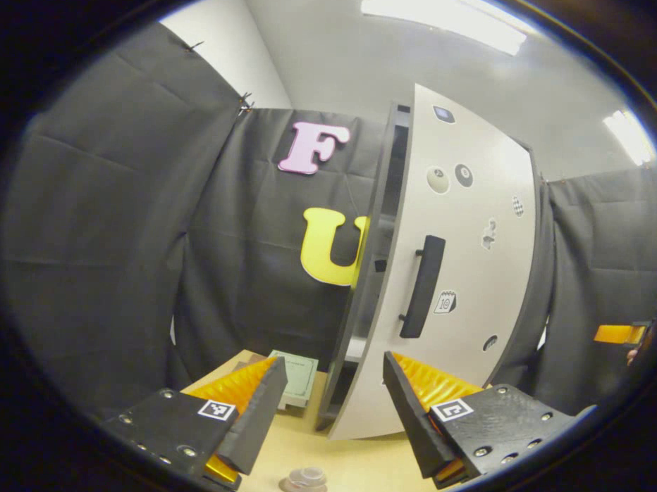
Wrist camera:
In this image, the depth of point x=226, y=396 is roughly 8.3 centimeters.
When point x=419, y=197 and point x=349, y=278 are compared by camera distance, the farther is point x=349, y=278.
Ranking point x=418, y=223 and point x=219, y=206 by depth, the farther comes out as point x=219, y=206.
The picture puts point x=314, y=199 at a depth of 96.5 centimeters.
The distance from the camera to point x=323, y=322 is 88.4 centimeters.
